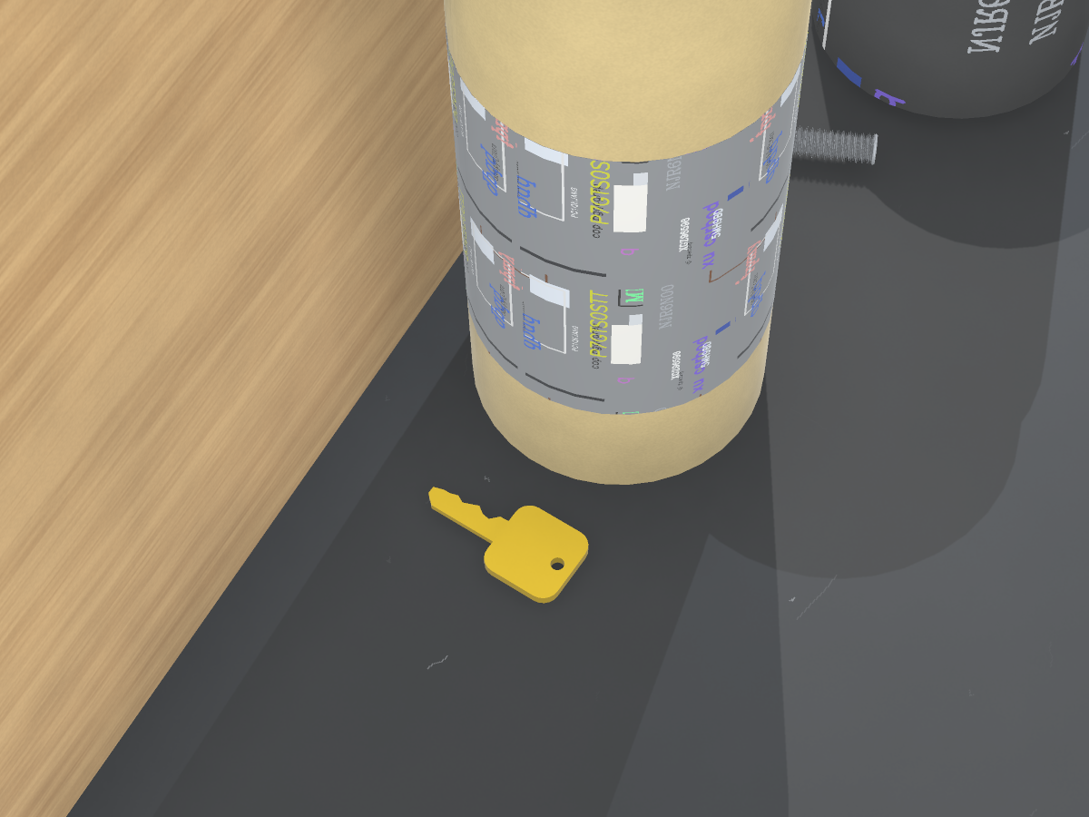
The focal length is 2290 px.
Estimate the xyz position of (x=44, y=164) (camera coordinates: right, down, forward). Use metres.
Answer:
(-0.101, -0.049, 0.462)

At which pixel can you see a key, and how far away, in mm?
(520, 545), 655 mm

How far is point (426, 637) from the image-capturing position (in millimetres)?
644

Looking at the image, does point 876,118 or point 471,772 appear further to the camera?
point 876,118

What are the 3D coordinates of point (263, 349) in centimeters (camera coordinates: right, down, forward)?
(-7.4, -1.6, 60.3)

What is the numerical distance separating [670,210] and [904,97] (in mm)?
197

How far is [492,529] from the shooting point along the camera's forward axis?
0.658 m

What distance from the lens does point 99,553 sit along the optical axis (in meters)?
0.565

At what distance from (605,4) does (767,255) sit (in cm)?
13.4

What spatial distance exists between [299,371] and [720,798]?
0.163 m

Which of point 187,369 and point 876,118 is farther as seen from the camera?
point 876,118

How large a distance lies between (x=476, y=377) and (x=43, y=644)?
0.170 metres

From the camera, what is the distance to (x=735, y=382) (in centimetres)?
64.6

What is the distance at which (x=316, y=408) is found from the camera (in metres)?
0.656

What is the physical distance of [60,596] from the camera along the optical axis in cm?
55.6

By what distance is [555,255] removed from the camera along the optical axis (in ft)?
1.885

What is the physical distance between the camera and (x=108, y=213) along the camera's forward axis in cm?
49.5

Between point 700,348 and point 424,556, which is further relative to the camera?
point 424,556
